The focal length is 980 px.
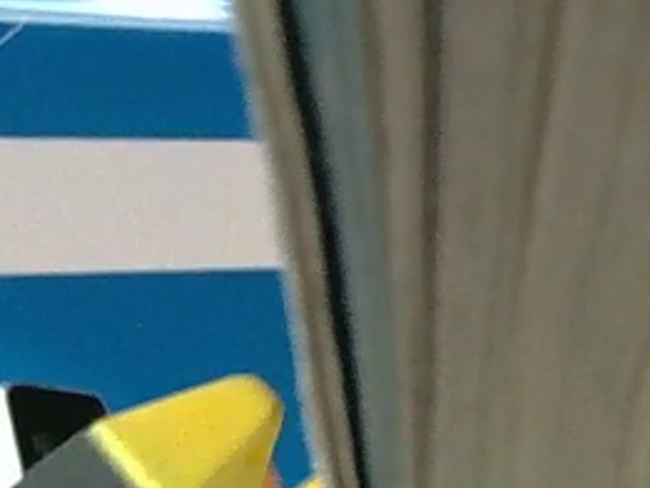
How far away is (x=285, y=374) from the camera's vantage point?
0.76 metres

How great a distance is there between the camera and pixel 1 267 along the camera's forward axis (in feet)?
2.49

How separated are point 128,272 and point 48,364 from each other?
8.6 centimetres

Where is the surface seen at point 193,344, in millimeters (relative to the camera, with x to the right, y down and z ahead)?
(-96, 75, 759)

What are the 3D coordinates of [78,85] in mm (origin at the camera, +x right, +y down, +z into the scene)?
(-192, -126, 808)

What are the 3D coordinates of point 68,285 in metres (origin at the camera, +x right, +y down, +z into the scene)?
(-0.186, 0.030, 0.762)

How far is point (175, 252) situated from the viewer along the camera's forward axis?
0.78 m

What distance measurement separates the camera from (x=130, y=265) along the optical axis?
77.2 cm

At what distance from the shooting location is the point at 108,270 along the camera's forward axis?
76.8 centimetres

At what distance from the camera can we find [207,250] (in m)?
0.78

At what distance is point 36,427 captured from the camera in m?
0.31

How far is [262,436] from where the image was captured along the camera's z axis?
23.2cm

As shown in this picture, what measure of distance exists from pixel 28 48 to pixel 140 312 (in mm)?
233

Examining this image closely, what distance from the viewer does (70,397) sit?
12.93 inches
